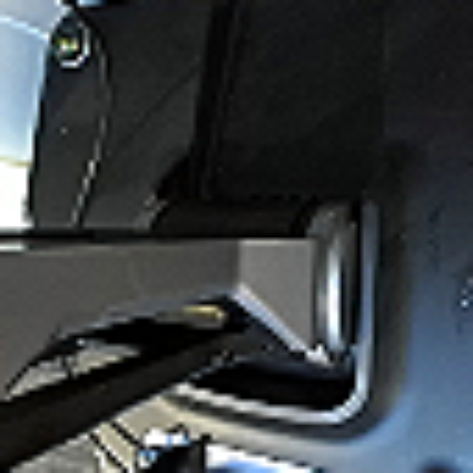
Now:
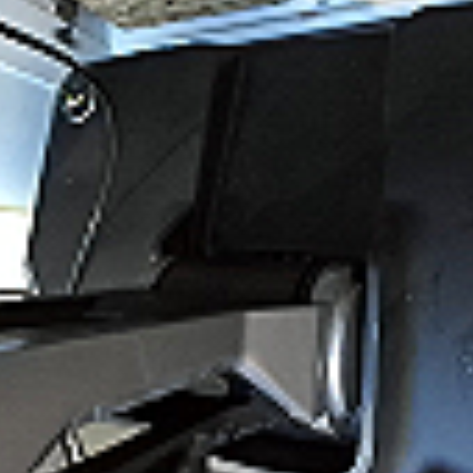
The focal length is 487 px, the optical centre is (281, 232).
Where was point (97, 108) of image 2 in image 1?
[91, 52]
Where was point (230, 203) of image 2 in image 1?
[228, 147]
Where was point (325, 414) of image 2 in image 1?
[320, 346]
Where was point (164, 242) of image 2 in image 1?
[159, 186]
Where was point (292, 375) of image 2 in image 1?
[287, 304]
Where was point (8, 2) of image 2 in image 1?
out of view
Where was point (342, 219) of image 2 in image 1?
[340, 161]
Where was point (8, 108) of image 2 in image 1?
[1, 56]
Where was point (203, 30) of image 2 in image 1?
out of view
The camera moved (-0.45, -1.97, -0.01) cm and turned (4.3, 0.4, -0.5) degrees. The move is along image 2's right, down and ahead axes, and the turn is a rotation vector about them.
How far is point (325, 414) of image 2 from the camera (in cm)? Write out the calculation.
In image 1: (320, 346)
Lens distortion: small
Without the rotation = (320, 346) rotated by (-4.3, -0.4, 0.5) degrees = (316, 386)
Shift in y = 386 − 414 = -28 px
Pixels from centre = 386 − 232 = 154 px
Depth = (focal length × move down − pixels from centre × move ahead) ÷ shift = (487 × (-1.97) − 154 × (-0.01)) ÷ (-28) = (-959.39 − (-1.54)) ÷ (-28) = -957.85 ÷ (-28) = 34.2 cm
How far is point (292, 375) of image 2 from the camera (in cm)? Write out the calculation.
In image 1: (287, 304)
Lens distortion: small
Without the rotation = (287, 304) rotated by (-4.3, -0.4, 0.5) degrees = (283, 342)
Shift in y = 342 − 375 = -33 px
Pixels from centre = 342 − 232 = 110 px
Depth = (focal length × move down − pixels from centre × move ahead) ÷ shift = (487 × (-1.97) − 110 × (-0.01)) ÷ (-33) = (-959.39 − (-1.1)) ÷ (-33) = -958.29 ÷ (-33) = 29.0 cm
